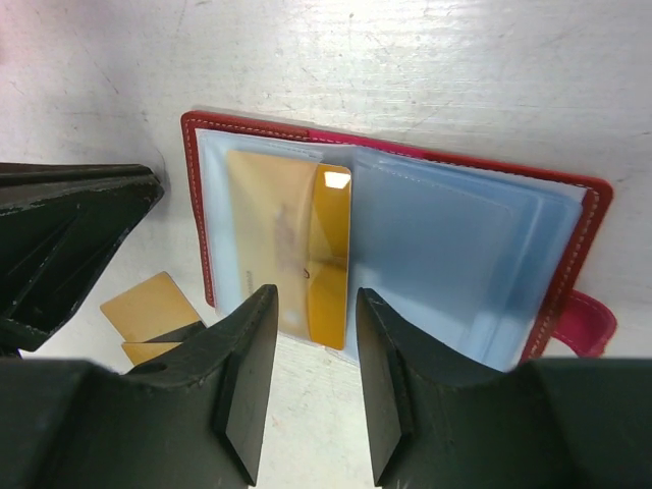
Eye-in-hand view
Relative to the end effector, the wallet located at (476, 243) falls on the right.
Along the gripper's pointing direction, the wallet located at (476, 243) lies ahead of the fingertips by 0.7 centimeters.
